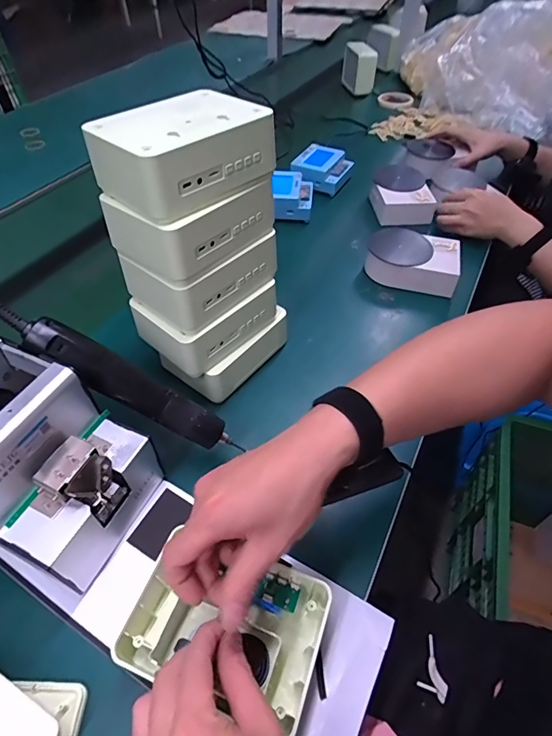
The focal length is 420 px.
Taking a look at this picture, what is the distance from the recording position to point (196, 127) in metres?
0.34

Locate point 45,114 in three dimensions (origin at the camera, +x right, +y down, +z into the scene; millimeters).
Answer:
(-620, -682, 1137)

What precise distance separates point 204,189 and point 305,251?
0.42 meters

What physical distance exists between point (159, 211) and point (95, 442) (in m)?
0.21

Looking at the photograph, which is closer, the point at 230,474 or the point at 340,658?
the point at 230,474

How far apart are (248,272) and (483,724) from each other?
465 millimetres

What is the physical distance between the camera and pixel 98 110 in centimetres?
117.2

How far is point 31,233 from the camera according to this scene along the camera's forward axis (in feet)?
2.55

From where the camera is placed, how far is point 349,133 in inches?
41.36

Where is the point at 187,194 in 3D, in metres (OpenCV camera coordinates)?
(-0.073, -0.142, 0.346)

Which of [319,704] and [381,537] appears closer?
[319,704]

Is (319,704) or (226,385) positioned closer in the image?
(319,704)

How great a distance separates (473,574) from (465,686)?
466 millimetres

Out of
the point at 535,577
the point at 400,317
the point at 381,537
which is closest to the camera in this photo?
the point at 381,537

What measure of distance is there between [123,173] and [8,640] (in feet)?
1.29

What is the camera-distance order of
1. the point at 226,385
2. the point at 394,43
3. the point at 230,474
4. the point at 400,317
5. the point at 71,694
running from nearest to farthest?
the point at 230,474
the point at 71,694
the point at 226,385
the point at 400,317
the point at 394,43

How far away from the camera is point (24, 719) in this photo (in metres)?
0.29

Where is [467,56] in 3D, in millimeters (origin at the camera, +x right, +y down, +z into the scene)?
(454, -737, 999)

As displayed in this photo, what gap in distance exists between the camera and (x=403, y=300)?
0.64 meters

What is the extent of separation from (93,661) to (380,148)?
3.607ft

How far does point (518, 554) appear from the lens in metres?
1.07

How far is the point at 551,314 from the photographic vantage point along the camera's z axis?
1.062 feet

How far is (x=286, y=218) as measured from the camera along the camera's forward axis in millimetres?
762
